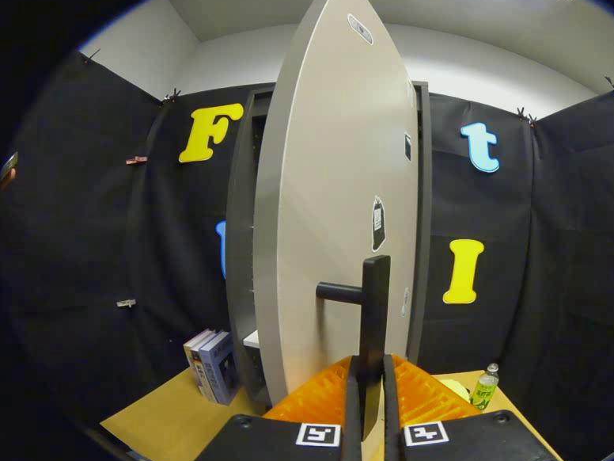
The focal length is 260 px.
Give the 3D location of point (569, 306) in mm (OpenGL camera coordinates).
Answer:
(875, -297, -505)

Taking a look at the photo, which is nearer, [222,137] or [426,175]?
[426,175]

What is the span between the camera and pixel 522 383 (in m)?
0.616

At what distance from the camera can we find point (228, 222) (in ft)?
1.537

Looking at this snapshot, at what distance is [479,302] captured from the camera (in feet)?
2.596

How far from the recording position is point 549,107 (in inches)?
28.76

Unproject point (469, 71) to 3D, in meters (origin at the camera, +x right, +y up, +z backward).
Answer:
(0.683, 0.898, -0.825)

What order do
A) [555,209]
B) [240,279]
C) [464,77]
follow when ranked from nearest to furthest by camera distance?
[240,279], [555,209], [464,77]

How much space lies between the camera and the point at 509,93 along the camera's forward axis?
2.576 ft

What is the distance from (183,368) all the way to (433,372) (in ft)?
3.486

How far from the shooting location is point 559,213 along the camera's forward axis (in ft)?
2.001

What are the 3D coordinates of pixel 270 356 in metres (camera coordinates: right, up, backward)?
(-0.021, -0.068, -0.111)

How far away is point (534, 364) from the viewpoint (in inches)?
23.41

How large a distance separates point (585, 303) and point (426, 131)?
835mm

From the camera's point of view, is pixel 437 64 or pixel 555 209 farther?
pixel 437 64

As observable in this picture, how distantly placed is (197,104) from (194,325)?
103.5 centimetres

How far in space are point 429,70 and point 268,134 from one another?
119.5 centimetres

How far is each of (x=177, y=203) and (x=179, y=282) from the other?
0.336 meters

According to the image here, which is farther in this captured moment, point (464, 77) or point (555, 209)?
point (464, 77)

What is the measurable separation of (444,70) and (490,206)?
76.4cm

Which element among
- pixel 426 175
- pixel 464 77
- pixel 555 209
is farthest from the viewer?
pixel 464 77

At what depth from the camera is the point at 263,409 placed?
1.813ft

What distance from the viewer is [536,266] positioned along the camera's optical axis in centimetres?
71.1
